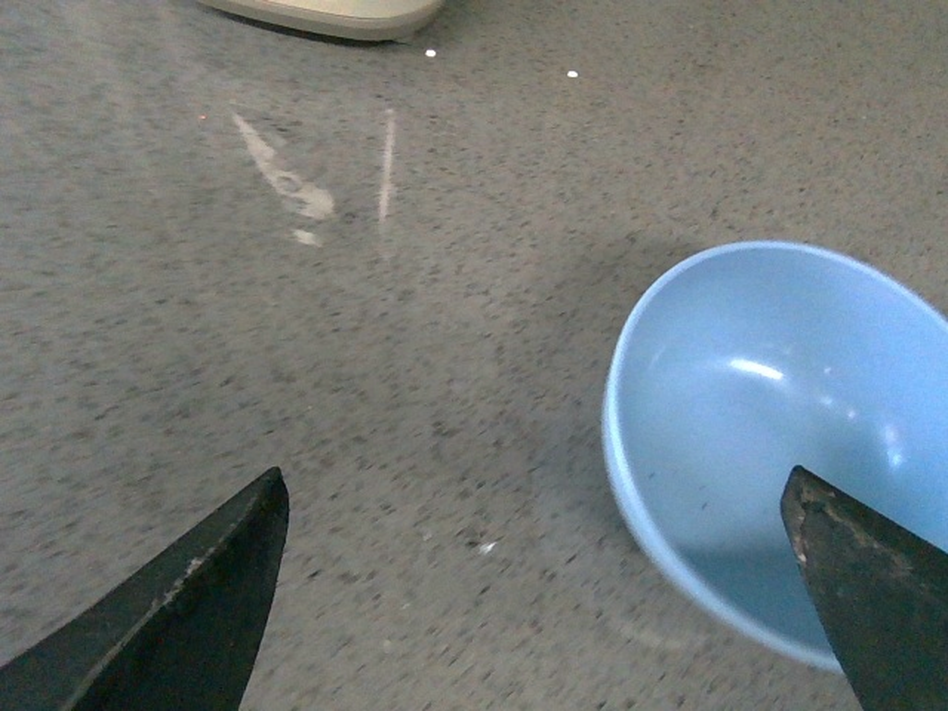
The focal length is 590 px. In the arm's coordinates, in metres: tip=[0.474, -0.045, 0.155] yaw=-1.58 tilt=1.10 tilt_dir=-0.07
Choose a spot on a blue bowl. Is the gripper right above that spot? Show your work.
Blue bowl: at (772, 356)
Going straight down, the gripper lands at: (455, 609)
Offset right in the picture ≈ 0.119 m
Offset up in the picture ≈ 0.092 m
Picture right, in the arm's axes = (cos(yaw), sin(yaw)) = (cos(-1.58), sin(-1.58)) = (-0.009, -1.000)
Picture up, in the arm's axes = (-sin(yaw), cos(yaw)) = (1.000, -0.009)
Move = offset right * picture right + offset up * picture up = 0.119 * (-0.009, -1.000) + 0.092 * (1.000, -0.009) = (0.091, -0.120) m
Target = tip + move = (0.474, -0.045) + (0.091, -0.120) = (0.565, -0.165) m
Distance to move = sqrt(0.091^2 + (-0.120)^2) = 0.151 m
Lined up (within 0.02 m)? 0.151 >= 0.02, so no
